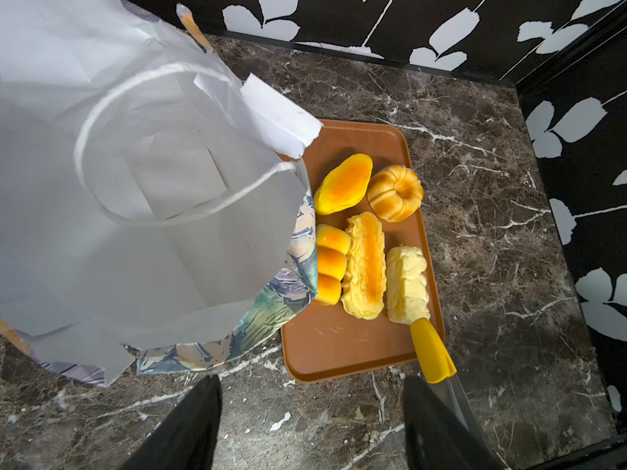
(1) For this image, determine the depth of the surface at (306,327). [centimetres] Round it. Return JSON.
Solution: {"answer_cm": 40}
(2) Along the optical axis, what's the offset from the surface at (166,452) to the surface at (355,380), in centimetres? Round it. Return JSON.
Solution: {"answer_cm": 35}
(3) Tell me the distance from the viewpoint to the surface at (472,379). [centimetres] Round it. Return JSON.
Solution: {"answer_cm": 47}
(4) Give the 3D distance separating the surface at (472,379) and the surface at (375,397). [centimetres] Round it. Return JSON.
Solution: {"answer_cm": 18}
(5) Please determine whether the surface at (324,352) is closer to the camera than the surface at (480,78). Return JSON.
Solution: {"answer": true}
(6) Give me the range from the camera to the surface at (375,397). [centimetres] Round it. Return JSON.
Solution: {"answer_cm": 42}
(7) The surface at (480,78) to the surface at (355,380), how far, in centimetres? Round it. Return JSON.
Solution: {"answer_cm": 69}
